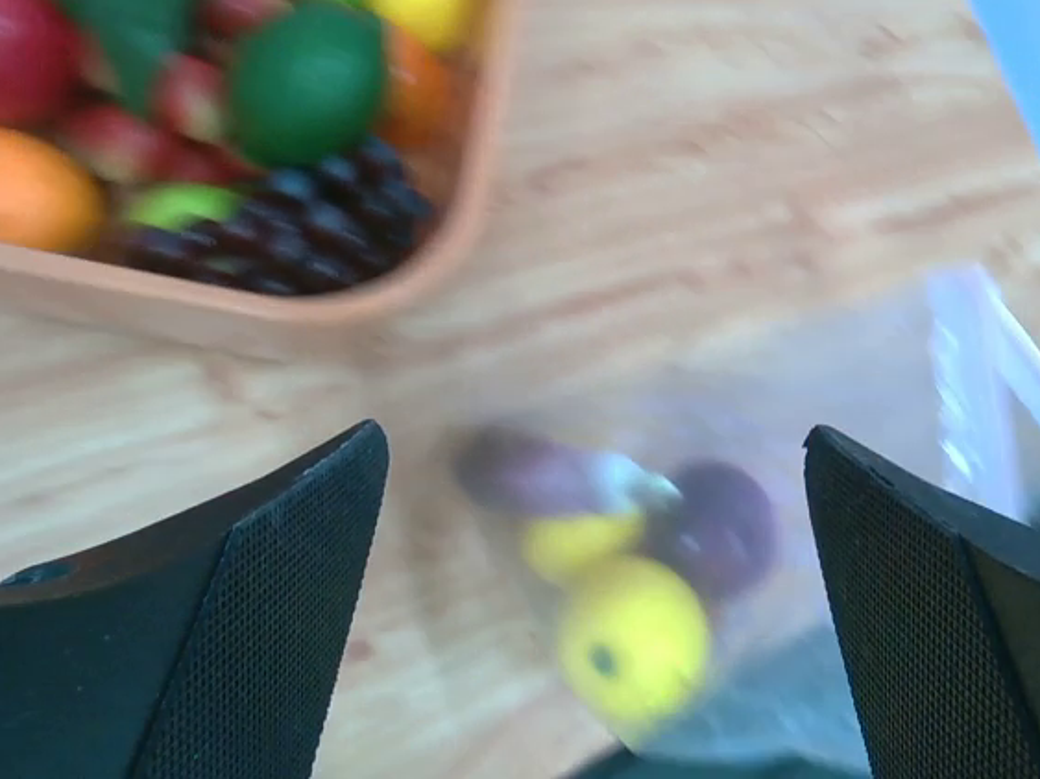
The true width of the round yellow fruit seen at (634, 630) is 7.6 cm.
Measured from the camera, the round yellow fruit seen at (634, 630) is 33.9 cm away.
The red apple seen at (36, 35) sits 31.3 cm from the camera.
